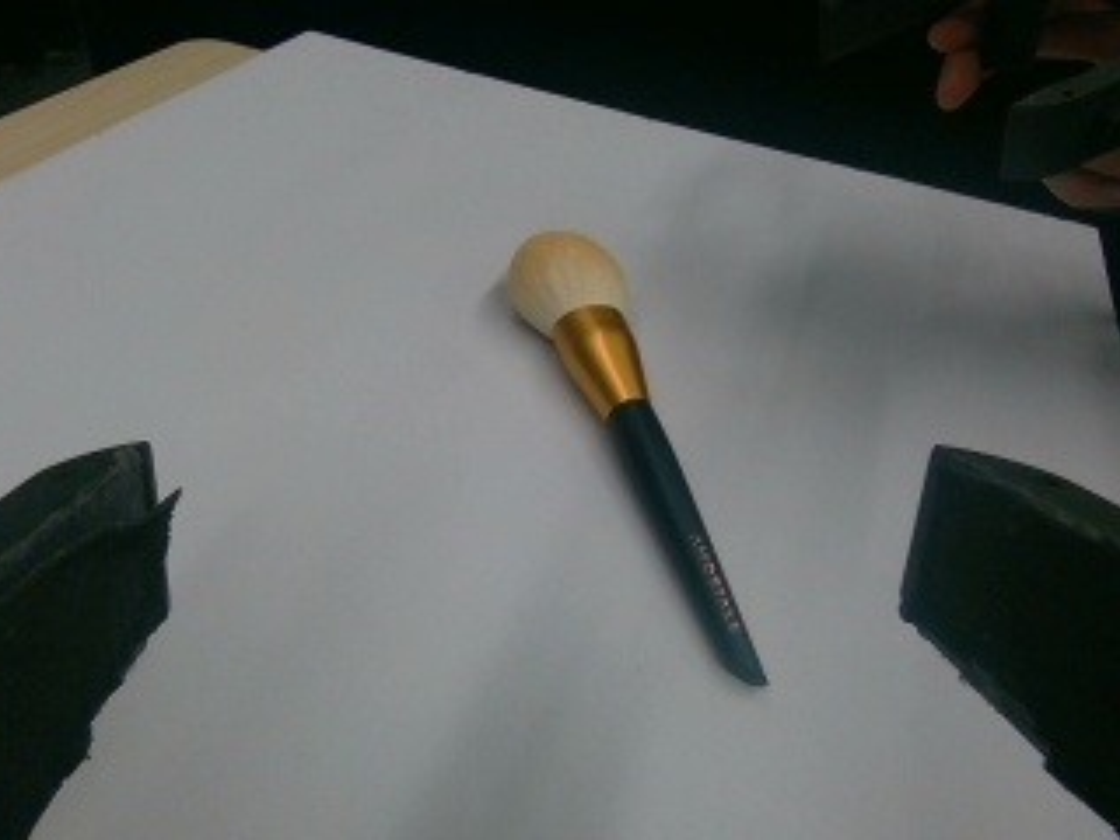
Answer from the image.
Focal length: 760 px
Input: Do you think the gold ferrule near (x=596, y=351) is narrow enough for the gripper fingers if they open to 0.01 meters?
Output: no
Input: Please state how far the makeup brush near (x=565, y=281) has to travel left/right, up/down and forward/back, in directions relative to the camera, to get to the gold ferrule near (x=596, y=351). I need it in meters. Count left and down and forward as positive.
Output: -0.009, +0.028, -0.015
